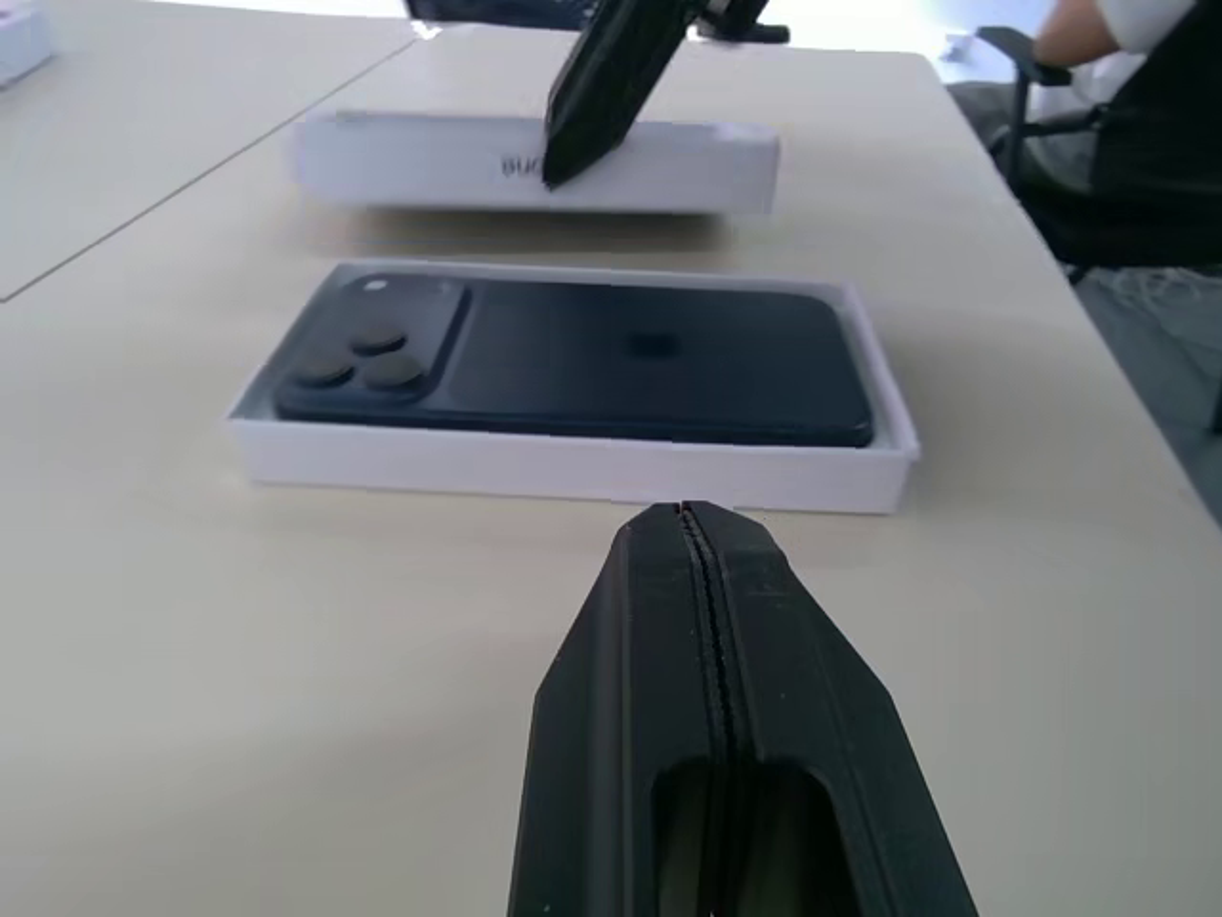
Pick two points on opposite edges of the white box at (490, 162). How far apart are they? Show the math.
Physical size ≈ 18.1 cm
Edges: (292, 156), (777, 173)
Size in pixels = √((777 − 292)² + (173 − 156)²) = 485 px
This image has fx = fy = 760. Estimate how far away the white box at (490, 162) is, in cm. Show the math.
Distance from the camera = focal length × physical size ÷ size in pixels = 760 × 18.1 ÷ 485 = 28.4 cm
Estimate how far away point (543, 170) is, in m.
0.272
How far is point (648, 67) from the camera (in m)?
0.250
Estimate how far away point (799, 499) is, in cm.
19.6
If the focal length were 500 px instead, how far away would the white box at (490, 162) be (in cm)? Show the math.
Distance from the camera = focal length × physical size ÷ size in pixels = 500 × 18.1 ÷ 485 = 18.7 cm
